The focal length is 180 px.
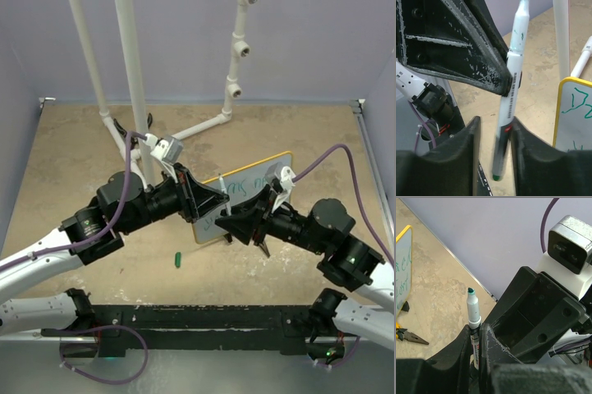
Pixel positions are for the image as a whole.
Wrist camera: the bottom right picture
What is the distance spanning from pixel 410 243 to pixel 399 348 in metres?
0.250

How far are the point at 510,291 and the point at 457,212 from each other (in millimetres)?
619

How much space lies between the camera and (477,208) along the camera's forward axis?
652 millimetres

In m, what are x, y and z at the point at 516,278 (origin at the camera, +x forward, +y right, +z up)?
(0.188, 0.024, 0.018)

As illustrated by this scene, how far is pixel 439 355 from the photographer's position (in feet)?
0.263

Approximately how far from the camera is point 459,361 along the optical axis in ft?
0.240

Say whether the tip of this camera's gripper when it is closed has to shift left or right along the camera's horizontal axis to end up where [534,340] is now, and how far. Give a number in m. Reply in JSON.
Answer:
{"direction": "right", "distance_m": 0.051}

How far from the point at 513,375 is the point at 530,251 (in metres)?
0.658

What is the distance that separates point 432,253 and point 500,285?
0.308 m

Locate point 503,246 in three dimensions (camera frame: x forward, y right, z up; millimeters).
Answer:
(682, 37, 192)

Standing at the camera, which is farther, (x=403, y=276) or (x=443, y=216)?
(x=443, y=216)

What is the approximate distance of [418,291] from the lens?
0.531 metres

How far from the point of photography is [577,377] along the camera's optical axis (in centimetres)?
3.3

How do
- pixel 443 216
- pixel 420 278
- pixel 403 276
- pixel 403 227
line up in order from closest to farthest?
pixel 403 276
pixel 420 278
pixel 403 227
pixel 443 216

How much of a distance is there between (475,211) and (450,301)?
354mm

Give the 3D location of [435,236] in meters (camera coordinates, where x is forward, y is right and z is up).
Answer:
(0.716, -0.242, 0.245)

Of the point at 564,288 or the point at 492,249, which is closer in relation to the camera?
the point at 564,288

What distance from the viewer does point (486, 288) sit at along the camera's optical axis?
2.605 feet

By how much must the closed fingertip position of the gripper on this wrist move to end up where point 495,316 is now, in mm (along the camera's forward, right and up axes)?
(40, 15, 4)

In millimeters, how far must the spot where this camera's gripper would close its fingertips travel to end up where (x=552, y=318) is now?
70

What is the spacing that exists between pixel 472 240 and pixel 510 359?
0.699m

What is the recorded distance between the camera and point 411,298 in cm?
50.3

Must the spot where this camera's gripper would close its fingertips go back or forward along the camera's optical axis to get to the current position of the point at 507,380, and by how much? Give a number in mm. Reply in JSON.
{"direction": "back", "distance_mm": 116}

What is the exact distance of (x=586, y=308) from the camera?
239 mm

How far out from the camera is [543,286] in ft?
0.599

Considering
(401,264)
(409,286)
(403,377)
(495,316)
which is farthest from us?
(409,286)

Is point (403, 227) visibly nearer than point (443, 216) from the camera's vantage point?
Yes
